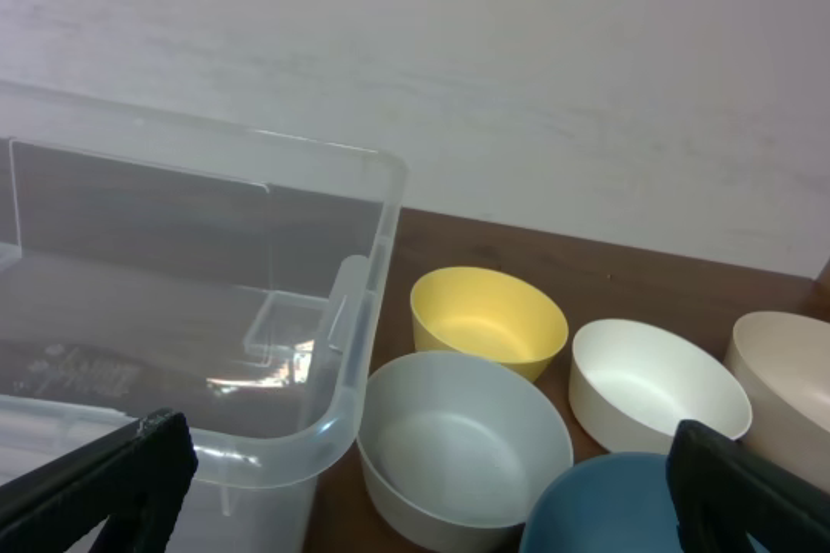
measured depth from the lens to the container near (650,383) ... 0.384 meters.
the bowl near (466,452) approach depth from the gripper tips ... 0.159 meters.
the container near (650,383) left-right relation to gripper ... Right.
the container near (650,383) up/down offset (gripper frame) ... 0.165 meters down.
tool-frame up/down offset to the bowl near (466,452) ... 0.153 meters down.
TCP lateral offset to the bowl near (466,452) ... 0.026 meters right.
